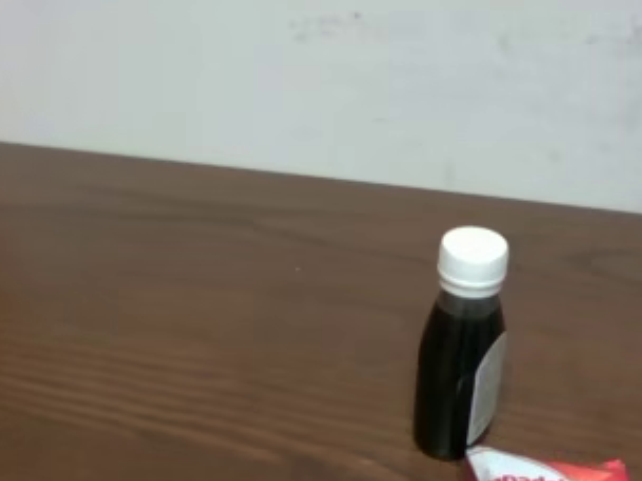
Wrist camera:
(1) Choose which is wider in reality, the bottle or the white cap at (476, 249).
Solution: the bottle
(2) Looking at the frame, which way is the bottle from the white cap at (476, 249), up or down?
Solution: down
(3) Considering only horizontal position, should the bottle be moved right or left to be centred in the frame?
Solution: left
